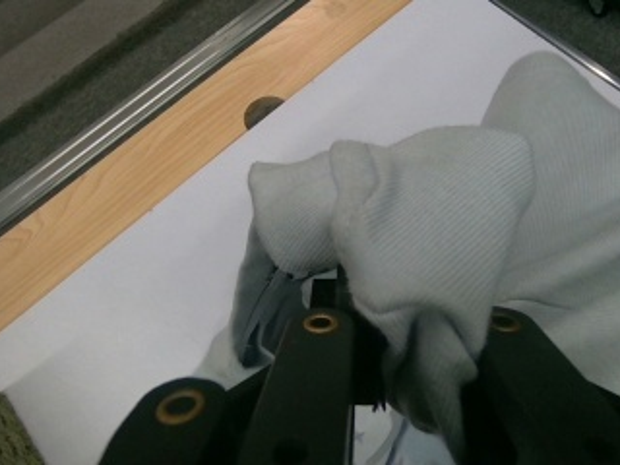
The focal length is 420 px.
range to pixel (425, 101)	40.1 cm
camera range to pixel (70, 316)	37.4 cm
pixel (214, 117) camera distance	44.9 cm
